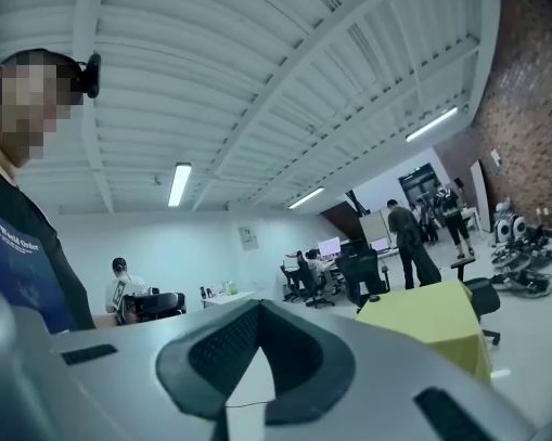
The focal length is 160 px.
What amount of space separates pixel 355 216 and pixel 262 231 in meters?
4.372

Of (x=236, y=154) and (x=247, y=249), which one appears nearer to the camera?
(x=236, y=154)

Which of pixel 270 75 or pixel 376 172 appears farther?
pixel 376 172

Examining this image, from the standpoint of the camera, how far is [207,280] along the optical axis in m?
3.077

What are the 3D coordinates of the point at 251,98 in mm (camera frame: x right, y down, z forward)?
(-256, -1395, 1583)

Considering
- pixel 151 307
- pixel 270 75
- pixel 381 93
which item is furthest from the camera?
pixel 381 93

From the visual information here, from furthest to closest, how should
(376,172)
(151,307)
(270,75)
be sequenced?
1. (376,172)
2. (270,75)
3. (151,307)

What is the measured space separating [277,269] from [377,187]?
21.263ft

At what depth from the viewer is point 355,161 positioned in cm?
375.4

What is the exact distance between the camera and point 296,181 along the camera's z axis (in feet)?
13.420

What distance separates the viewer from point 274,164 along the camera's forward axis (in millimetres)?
3098

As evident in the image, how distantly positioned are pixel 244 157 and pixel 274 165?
71.3 centimetres

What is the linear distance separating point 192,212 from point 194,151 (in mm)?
1764

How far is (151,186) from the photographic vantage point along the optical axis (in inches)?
94.51

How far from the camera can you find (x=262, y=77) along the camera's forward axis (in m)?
1.376

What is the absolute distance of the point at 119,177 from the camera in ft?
6.059

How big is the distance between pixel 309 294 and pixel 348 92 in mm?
3273

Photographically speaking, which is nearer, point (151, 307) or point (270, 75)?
point (151, 307)

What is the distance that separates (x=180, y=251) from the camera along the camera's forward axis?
2.953 metres

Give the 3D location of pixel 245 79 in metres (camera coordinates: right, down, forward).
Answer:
(-0.279, -1.452, 1.347)

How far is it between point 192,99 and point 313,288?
3.375 meters

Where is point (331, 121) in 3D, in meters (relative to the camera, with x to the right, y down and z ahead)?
(0.894, -1.542, 2.306)

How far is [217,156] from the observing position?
2331 millimetres
